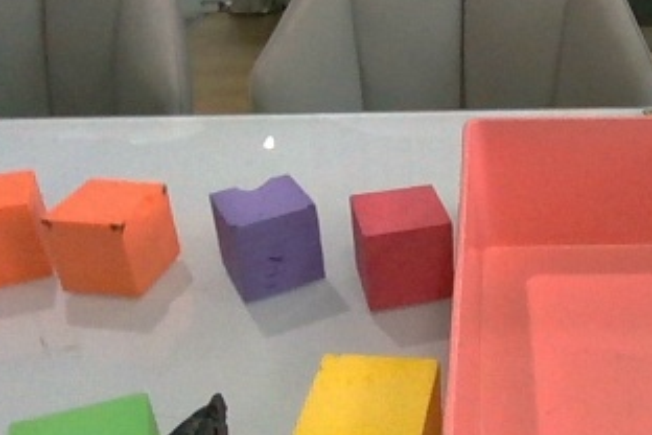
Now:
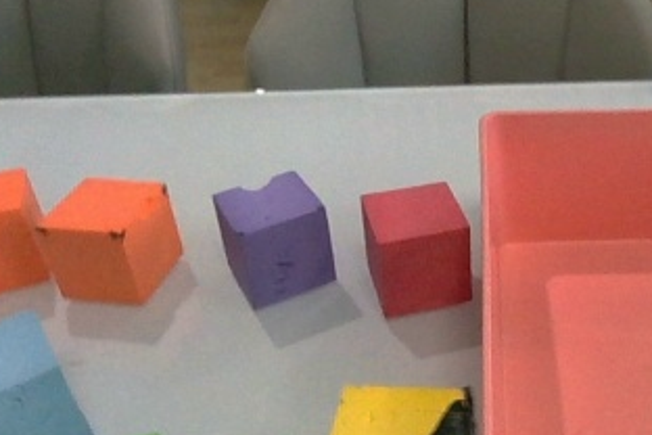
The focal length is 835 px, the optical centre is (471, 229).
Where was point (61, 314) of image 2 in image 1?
[61, 306]
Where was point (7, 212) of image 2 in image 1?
[14, 207]
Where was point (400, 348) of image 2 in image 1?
[382, 337]
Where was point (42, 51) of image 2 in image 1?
[56, 80]
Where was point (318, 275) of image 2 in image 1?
[308, 271]
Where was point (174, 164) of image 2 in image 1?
[175, 173]
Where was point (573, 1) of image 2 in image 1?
[565, 36]
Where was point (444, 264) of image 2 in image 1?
[427, 261]
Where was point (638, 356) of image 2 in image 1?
[611, 346]
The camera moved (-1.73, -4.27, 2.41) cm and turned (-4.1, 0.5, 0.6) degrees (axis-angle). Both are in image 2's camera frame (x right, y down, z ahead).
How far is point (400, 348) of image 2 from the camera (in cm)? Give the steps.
Match in image 1: (382, 337)
Lens distortion: small
With the camera's turn undone = (382, 337) rotated by (4.1, -0.5, -0.6) degrees = (376, 278)
Disparity in y = 278 - 348 = -70 px
Pixels from centre = 278 - 229 = 49 px
Depth = (focal length * move down - pixels from centre * move ahead) / disparity = (835 * (-4.27) - 49 * 2.41) / (-70) = (-3565.45 - 118.09) / (-70) = -3683.54 / (-70) = 52.6 cm
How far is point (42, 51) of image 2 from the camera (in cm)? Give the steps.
Match in image 1: (56, 80)
Lens distortion: small
With the camera's turn undone = (56, 80) rotated by (4.1, -0.5, -0.6) degrees = (38, 21)
Disparity in y = 21 - 51 = -30 px
Pixels from centre = 21 - 229 = -208 px
Depth = (focal length * move down - pixels from centre * move ahead) / disparity = (835 * (-4.27) - (-208) * 2.41) / (-30) = (-3565.45 - (-501.28)) / (-30) = -3064.17 / (-30) = 102.1 cm
